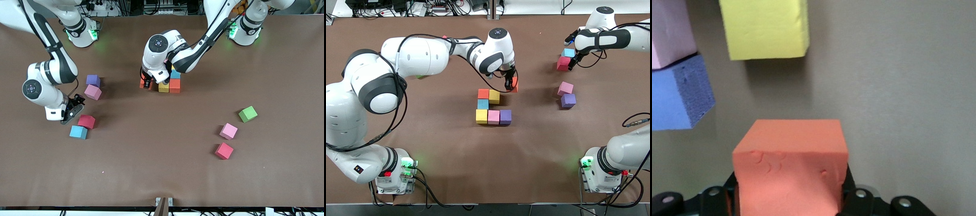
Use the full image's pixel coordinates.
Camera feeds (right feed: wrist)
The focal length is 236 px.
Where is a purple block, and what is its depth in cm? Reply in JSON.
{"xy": [665, 94], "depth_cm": 21.7}
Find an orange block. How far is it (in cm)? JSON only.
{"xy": [791, 176], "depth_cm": 12.2}
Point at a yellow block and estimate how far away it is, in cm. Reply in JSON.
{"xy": [766, 20], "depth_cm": 18.5}
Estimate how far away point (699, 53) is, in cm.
25.9
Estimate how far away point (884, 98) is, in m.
0.26
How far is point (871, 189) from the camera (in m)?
0.31
